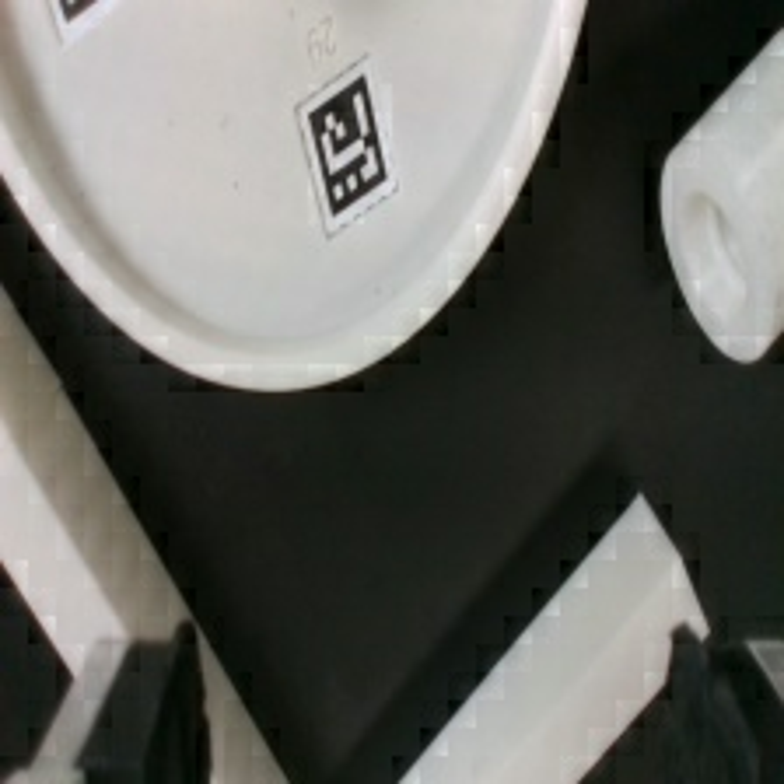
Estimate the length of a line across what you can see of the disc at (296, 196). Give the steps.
Actual span ≈ 15.4 cm
Edge pixels: (15, 196), (516, 196)
Span in pixels = 516 − 15 = 501 px
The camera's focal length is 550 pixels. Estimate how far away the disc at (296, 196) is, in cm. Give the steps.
Depth = focal length × actual span ÷ span in pixels = 550 × 15.4 ÷ 501 = 16.9 cm
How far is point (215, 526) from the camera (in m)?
0.205
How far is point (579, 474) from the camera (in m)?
0.206
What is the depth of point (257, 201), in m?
0.183
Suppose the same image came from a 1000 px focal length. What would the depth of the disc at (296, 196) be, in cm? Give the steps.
Depth = focal length × actual span ÷ span in pixels = 1000 × 15.4 ÷ 501 = 30.7 cm
